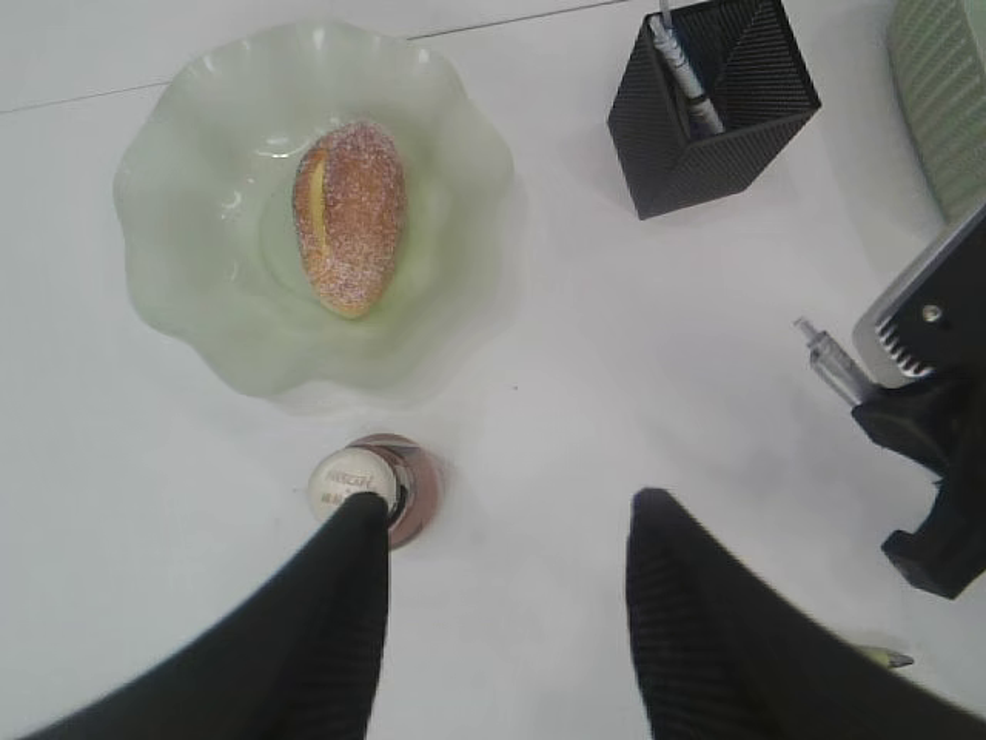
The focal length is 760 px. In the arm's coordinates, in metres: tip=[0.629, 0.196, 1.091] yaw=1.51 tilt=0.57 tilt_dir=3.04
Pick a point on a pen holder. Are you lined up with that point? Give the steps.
Pen holder: pixel (737, 42)
Where the gripper would land: (484, 510)
Gap right in the picture ≈ 0.140 m
Gap up in the picture ≈ 0.265 m
Picture right, in the arm's axes = (cos(yaw), sin(yaw)) = (cos(1.51), sin(1.51)) = (0.061, 0.998)
Picture up, in the arm's axes = (-sin(yaw), cos(yaw)) = (-0.998, 0.061)
Move = gap right × picture right + gap up × picture up = 0.140 × (0.061, 0.998) + 0.265 × (-0.998, 0.061) = (-0.256, 0.156) m
New position = tip + move = (0.629, 0.196) + (-0.256, 0.156) = (0.373, 0.352) m
Length of the move = √((-0.256)² + 0.156²) = 0.300 m
Lined up (within 0.02 m)? 0.300 ≥ 0.02, so no
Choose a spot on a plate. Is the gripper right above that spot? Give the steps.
Plate: pixel (217, 281)
Where the gripper would land: (484, 510)
Gap right in the picture ≈ -0.159 m
Gap up in the picture ≈ 0.131 m
Picture right, in the arm's axes = (cos(yaw), sin(yaw)) = (cos(1.51), sin(1.51)) = (0.061, 0.998)
Picture up, in the arm's axes = (-sin(yaw), cos(yaw)) = (-0.998, 0.061)
Move = gap right × picture right + gap up × picture up = -0.159 × (0.061, 0.998) + 0.131 × (-0.998, 0.061) = (-0.140, -0.151) m
New position = tip + move = (0.629, 0.196) + (-0.140, -0.151) = (0.489, 0.045) m
Length of the move = √((-0.140)² + (-0.151)²) = 0.206 m
Lined up (within 0.02 m)? 0.206 ≥ 0.02, so no
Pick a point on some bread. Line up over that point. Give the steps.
Bread: pixel (350, 199)
Where the gripper would land: (484, 510)
Gap right in the picture ≈ -0.076 m
Gap up in the picture ≈ 0.165 m
Picture right, in the arm's axes = (cos(yaw), sin(yaw)) = (cos(1.51), sin(1.51)) = (0.061, 0.998)
Picture up, in the arm's axes = (-sin(yaw), cos(yaw)) = (-0.998, 0.061)
Move = gap right × picture right + gap up × picture up = -0.076 × (0.061, 0.998) + 0.165 × (-0.998, 0.061) = (-0.169, -0.066) m
New position = tip + move = (0.629, 0.196) + (-0.169, -0.066) = (0.460, 0.130) m
Length of the move = √((-0.169)² + (-0.066)²) = 0.181 m
Lined up to begin with (within 0.02 m)? 0.181 ≥ 0.02, so no
